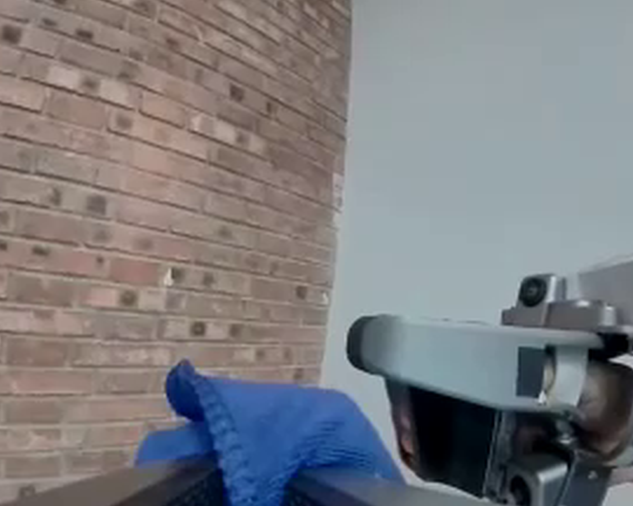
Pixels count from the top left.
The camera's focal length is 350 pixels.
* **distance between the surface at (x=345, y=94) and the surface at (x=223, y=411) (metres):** 1.216
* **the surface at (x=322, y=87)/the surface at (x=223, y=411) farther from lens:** surface at (x=322, y=87)
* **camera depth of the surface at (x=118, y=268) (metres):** 0.623
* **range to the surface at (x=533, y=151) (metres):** 0.875
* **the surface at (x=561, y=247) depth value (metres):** 0.812
